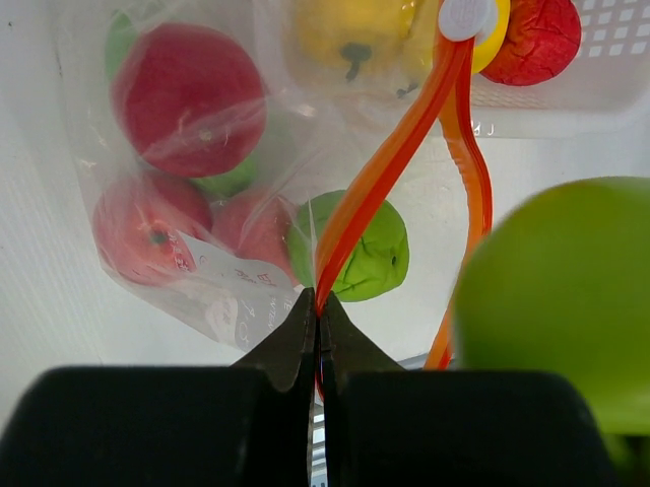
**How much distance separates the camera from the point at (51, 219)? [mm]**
294

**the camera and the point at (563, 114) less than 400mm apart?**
yes

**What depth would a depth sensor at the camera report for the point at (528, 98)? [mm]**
273

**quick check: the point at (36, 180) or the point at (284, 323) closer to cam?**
point at (284, 323)

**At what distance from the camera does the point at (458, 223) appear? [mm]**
376

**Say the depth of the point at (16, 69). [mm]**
257

